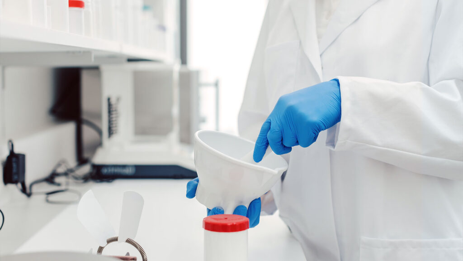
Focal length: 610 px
How much larger is the depth of the surface at 9,161 than that of the blue nitrile glove @ 300,118, in meters? Return JSON. Answer: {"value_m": 0.402}
How far from the blue nitrile glove @ 300,118 is the lab coat cuff @ 343,124, in meters? Return JSON. Answer: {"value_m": 0.064}
I'd like the distance from the camera to the lab coat cuff. Give it in meters. Return JSON. Answer: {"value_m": 0.876}
